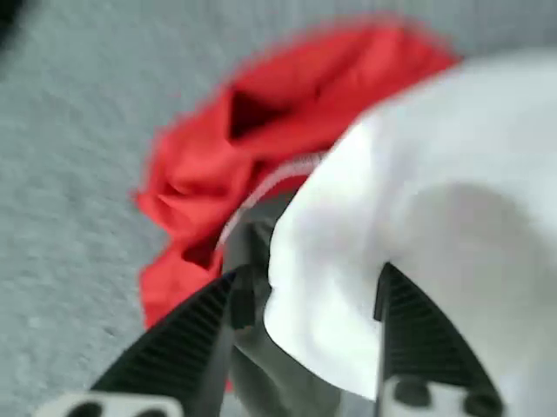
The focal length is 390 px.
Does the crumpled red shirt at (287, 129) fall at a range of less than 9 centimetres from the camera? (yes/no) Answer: no
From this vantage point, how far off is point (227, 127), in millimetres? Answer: about 187 millimetres
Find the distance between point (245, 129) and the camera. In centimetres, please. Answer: about 20.8 centimetres
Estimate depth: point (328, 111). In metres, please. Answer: about 0.219 metres
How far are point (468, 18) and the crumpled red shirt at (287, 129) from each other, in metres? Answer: about 0.150 metres
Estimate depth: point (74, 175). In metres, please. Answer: about 0.284 metres
